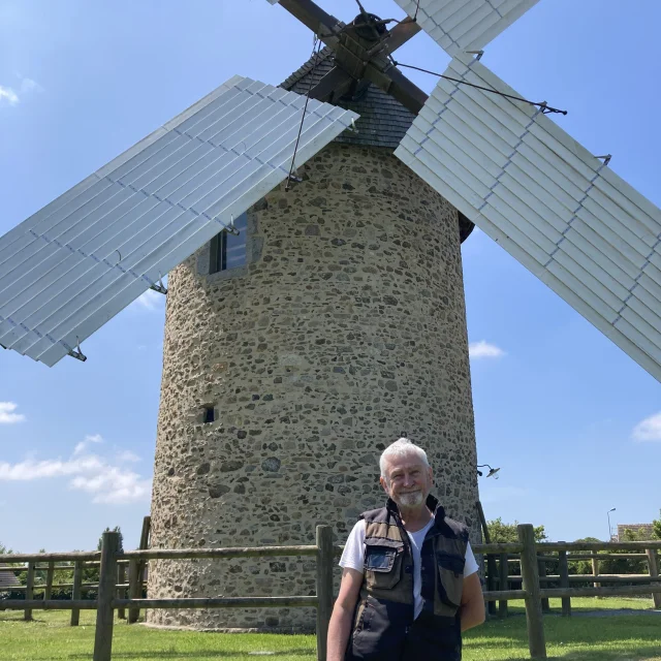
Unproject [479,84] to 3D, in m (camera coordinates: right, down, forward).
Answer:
(1.79, -2.95, 8.20)

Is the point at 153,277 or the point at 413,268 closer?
the point at 153,277

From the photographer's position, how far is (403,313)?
362 inches

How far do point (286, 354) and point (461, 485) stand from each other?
118 inches

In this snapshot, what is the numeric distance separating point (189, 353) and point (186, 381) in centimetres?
39

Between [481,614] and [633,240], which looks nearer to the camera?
[481,614]

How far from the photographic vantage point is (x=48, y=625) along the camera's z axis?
9336 mm

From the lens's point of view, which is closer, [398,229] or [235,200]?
[235,200]

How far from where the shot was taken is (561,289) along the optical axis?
711 centimetres

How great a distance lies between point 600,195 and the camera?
25.0 feet

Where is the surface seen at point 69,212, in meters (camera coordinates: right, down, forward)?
(-2.86, -1.30, 7.51)

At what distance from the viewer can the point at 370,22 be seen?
9.41 metres

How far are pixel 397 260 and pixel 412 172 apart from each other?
4.78 ft

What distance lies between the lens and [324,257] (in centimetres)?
906

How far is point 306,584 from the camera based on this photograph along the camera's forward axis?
796cm

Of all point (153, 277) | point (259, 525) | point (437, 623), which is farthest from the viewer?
point (259, 525)

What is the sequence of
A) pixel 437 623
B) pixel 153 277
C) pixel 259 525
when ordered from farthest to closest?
pixel 259 525, pixel 153 277, pixel 437 623

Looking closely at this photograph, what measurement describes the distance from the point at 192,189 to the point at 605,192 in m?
4.58

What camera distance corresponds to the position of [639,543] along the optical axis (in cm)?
663

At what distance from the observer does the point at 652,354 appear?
22.5ft

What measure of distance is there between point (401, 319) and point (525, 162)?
8.37 feet

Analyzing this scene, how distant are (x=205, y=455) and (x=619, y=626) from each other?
202 inches

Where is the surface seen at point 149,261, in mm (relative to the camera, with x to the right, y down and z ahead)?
(-1824, -691, 6883)
